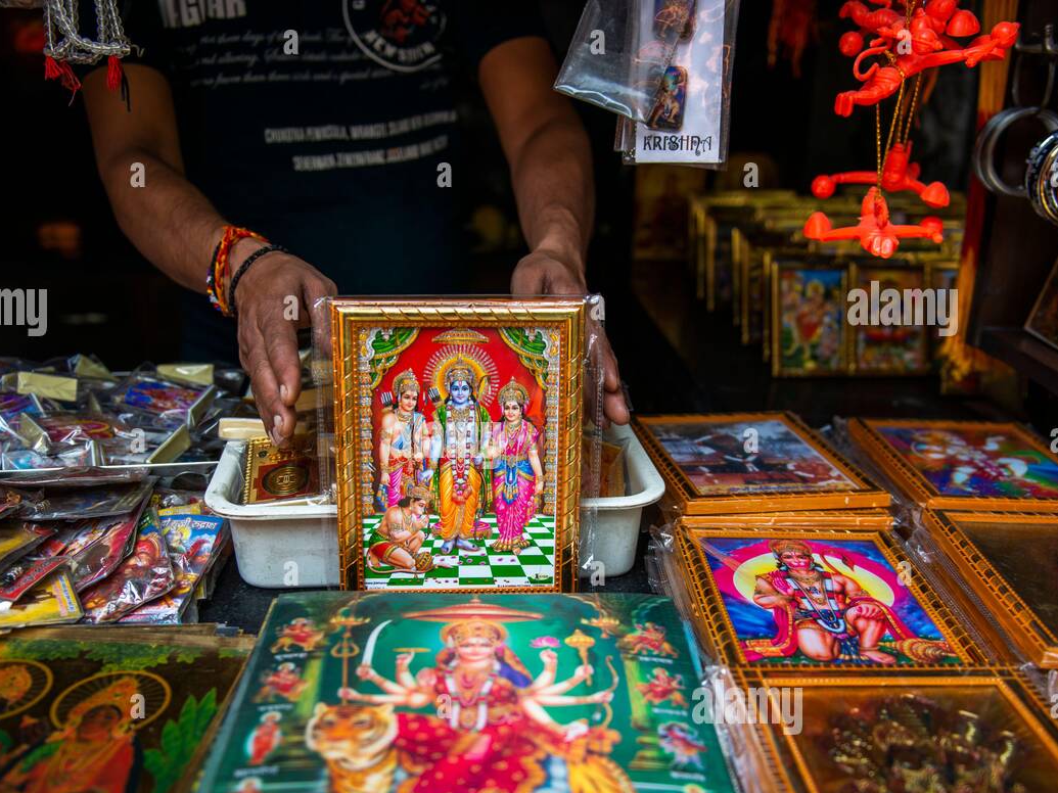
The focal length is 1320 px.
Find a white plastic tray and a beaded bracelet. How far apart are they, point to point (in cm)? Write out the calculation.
White plastic tray: at (317, 533), depth ~ 86.3 cm
Beaded bracelet: at (223, 266), depth ~ 95.7 cm
Offset in the image plane ~ 20.6 cm
Depth offset = 95.7 - 86.3 = 9.4 cm
Distance = sqrt(offset in the image plane**2 + depth offset**2) = sqrt(20.6**2 + 9.4**2) = 22.6 cm
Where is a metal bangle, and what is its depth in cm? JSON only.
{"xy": [1042, 172], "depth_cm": 99.4}
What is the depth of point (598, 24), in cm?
80.6
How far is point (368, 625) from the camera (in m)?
0.790
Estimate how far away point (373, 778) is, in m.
0.679
